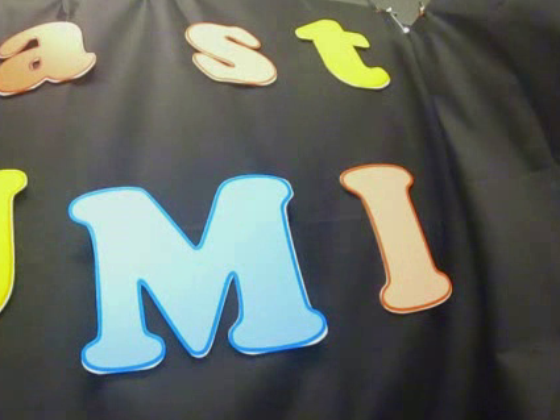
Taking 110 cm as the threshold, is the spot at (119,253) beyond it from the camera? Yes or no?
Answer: No.
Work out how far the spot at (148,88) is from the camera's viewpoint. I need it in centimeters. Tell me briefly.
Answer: Approximately 75.1 cm.
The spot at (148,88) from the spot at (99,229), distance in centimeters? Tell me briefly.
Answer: Close to 34.4 cm.
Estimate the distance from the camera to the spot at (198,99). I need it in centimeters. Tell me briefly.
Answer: 76.5 cm.
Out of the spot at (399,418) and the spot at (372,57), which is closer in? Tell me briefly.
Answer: The spot at (399,418), it seems.
